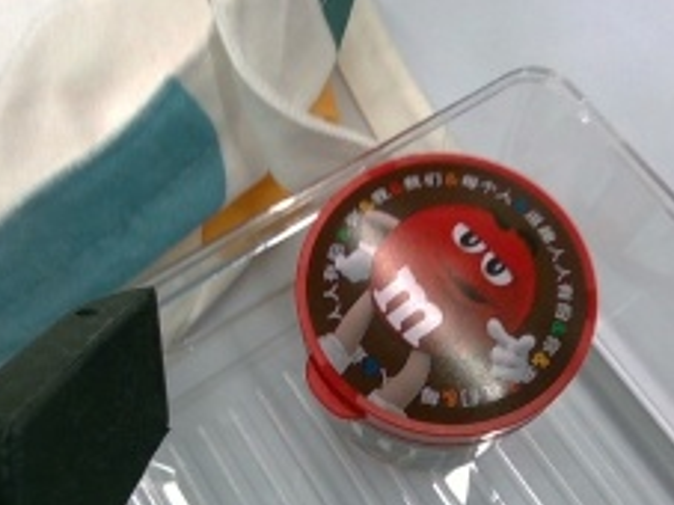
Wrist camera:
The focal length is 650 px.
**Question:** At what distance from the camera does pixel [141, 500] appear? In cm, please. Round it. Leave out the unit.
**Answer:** 19

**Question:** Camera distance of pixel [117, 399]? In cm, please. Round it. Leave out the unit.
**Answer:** 8

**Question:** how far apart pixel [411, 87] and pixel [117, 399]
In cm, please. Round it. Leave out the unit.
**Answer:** 20

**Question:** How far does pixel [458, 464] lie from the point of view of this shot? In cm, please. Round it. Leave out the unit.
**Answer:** 19

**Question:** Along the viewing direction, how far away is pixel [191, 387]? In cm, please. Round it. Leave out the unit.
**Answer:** 21

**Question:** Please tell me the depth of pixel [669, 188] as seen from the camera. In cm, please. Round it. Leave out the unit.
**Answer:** 23

